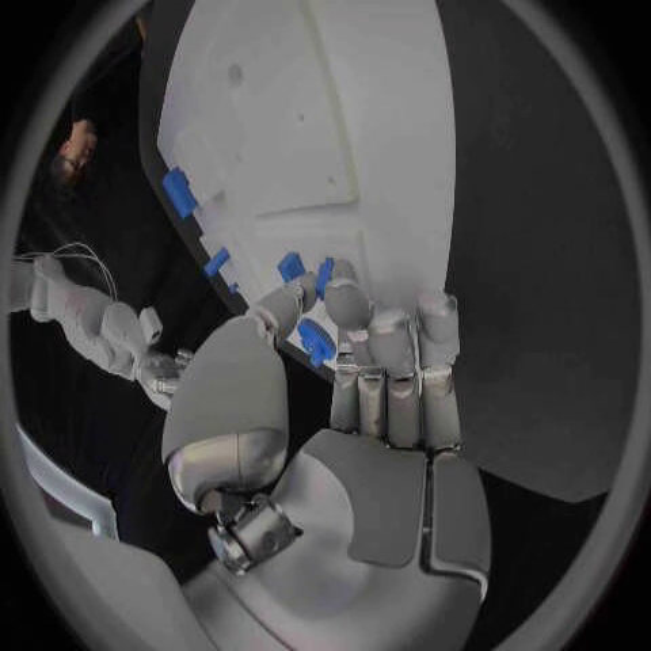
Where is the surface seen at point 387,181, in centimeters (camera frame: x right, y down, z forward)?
(3.1, -6.5, 8.7)

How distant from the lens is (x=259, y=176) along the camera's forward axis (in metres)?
0.123

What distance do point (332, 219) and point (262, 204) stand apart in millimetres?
69

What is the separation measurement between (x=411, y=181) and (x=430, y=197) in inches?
0.47

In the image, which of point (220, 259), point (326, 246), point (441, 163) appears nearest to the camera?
point (441, 163)

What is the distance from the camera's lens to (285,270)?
14.6 centimetres

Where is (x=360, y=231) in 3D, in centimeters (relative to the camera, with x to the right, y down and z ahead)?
(2.1, -5.3, 11.9)

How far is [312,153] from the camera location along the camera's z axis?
9.0 cm

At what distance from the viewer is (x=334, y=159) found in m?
0.086

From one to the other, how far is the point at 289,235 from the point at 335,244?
48 mm

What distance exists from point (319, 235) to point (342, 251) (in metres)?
0.020

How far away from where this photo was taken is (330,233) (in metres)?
0.127

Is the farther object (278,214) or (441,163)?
(278,214)

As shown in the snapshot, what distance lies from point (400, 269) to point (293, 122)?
3.99 inches

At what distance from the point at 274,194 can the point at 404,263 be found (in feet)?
0.347

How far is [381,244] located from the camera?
0.117m

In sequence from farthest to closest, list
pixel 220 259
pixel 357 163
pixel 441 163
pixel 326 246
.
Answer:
pixel 220 259 > pixel 326 246 > pixel 357 163 > pixel 441 163

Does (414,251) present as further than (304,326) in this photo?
No

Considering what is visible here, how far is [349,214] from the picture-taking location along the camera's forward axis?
11.5 centimetres

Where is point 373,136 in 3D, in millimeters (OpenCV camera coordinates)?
(22, -79, 74)

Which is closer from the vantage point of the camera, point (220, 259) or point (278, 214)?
point (278, 214)

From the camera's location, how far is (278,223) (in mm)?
154

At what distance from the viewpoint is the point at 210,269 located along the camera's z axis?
0.715 ft
